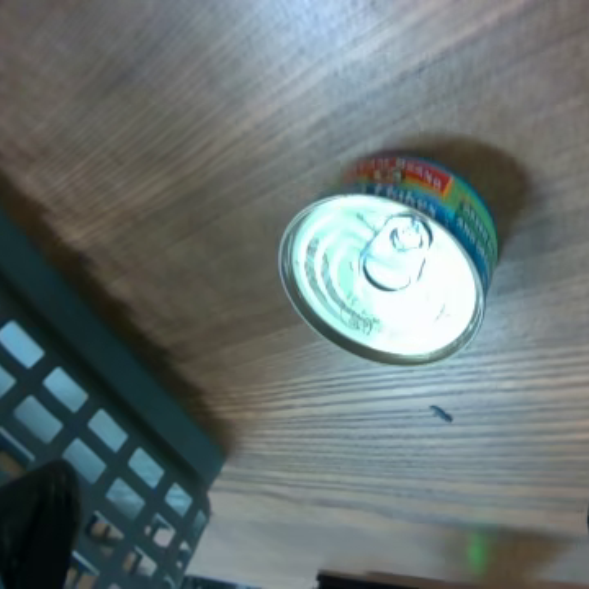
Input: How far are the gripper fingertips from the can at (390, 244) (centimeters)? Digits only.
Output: 9
